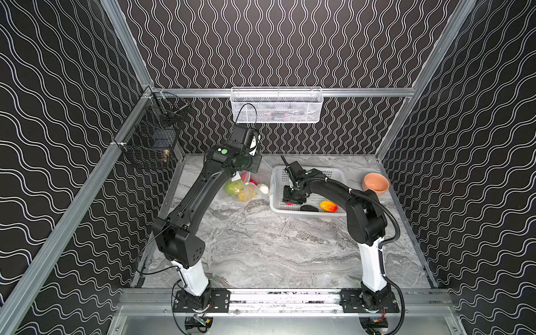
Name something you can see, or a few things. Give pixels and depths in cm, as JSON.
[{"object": "clear zip top bag", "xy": [253, 184], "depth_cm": 81.6}, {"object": "yellow potato", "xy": [248, 190], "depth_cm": 78.6}, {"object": "green cabbage", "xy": [231, 188], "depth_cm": 99.6}, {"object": "aluminium base rail", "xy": [426, 302], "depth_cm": 77.2}]
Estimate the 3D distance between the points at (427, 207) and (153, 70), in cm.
129.5
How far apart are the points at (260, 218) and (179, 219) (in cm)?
55.0
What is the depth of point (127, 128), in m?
0.76
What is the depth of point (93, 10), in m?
0.65
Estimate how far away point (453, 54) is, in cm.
77.2
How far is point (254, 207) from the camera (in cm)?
101.3
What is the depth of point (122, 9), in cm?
73.2
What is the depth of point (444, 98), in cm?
80.0
